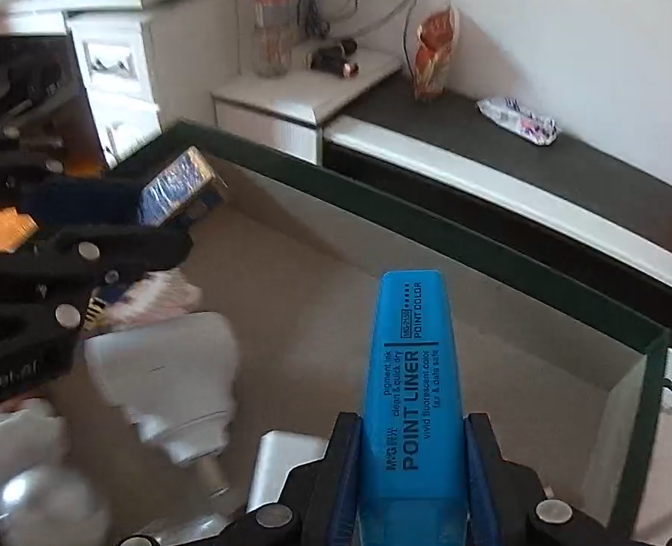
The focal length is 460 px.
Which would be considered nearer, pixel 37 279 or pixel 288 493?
pixel 288 493

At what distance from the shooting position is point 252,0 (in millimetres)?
940

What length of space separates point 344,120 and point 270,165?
0.780 meters

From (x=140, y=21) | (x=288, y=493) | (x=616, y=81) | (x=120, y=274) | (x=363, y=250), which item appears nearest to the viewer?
(x=288, y=493)

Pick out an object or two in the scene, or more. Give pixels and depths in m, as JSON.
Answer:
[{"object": "light bulb", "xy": [50, 520], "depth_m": 0.122}, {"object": "blue highlighter", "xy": [413, 400], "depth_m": 0.110}]

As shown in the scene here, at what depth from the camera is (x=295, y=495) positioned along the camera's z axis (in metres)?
0.083

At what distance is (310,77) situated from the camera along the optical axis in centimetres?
101.5

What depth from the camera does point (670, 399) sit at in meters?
0.817

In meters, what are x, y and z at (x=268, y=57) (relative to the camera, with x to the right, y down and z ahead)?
(-0.169, -0.498, 0.989)

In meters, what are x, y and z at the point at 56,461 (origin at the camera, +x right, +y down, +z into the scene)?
(-0.115, 0.070, 0.149)

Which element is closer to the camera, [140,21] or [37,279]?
[37,279]

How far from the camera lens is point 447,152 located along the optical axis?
35.03 inches

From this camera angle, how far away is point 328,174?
22.1 cm

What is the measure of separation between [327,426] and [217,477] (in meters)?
0.052

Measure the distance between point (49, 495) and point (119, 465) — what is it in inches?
1.89

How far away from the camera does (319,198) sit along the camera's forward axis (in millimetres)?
231

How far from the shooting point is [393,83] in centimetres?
108.5

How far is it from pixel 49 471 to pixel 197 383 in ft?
0.230
